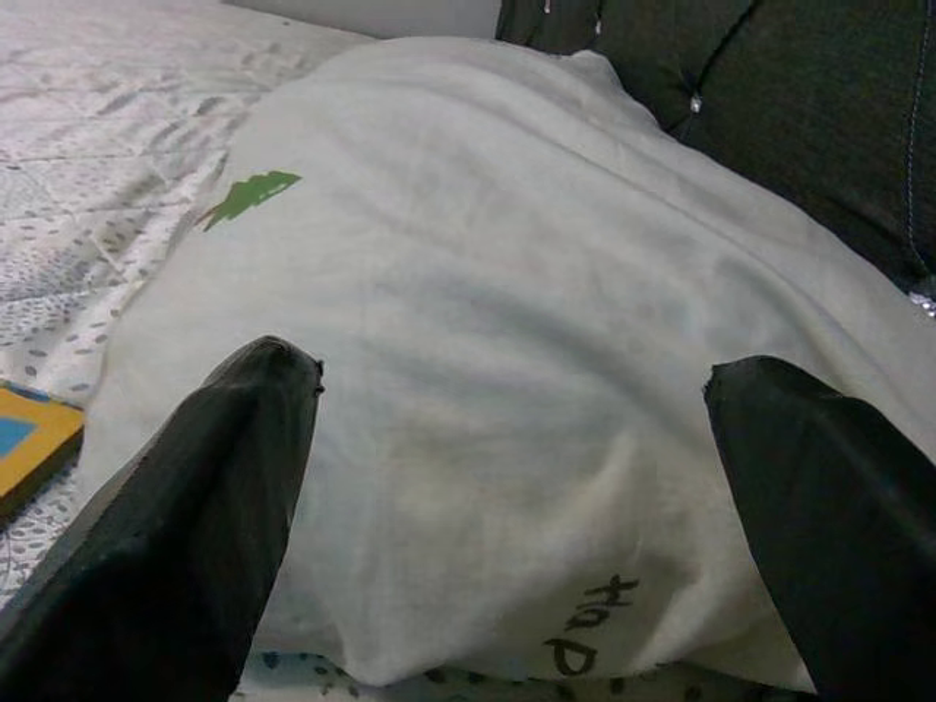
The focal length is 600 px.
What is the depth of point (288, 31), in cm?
114.2
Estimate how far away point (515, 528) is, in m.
0.184
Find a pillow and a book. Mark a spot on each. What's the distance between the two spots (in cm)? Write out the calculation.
Pillow: pixel (518, 277), depth ≈ 20.0 cm
Book: pixel (40, 427), depth ≈ 29.2 cm
Difference in the image plane ≈ 23.4 cm
Depth difference = 29.2 - 20.0 = 9.2 cm
Total distance = √(difference in the image plane² + depth difference²) = √(23.4² + 9.2²) = 25.1 cm
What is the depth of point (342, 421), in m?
0.187
